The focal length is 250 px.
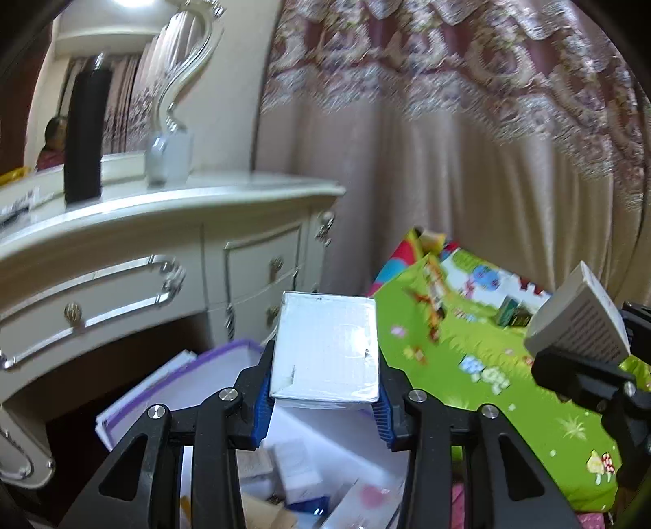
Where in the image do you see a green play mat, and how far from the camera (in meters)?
[508, 366], 0.338 meters

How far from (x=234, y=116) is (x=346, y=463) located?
0.994 m

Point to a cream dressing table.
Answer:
[163, 228]

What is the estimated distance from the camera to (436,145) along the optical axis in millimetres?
590

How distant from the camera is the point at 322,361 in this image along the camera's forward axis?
0.090m

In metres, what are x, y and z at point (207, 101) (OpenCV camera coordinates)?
(-0.367, -0.579, 0.595)

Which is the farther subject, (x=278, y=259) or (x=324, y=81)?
(x=324, y=81)

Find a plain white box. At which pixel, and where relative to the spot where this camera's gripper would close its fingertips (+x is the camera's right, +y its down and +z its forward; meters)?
[326,352], offset (0.002, -0.008, -0.038)

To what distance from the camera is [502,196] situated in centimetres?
54.4

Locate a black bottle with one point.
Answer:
(83, 134)

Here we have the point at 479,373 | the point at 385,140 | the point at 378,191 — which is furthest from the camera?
the point at 378,191

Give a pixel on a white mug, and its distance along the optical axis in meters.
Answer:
(168, 156), 0.299 meters

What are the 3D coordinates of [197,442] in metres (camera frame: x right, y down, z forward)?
(-0.035, 0.046, 0.054)

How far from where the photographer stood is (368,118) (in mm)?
639

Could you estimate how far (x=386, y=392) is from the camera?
0.081 m

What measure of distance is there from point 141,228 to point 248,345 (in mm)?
219

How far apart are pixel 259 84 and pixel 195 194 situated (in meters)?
0.757

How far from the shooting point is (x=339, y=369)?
0.089 m

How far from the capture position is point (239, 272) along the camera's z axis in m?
0.419

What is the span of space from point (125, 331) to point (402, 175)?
731mm

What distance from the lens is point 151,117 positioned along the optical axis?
0.475 metres

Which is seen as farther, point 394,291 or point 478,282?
point 478,282
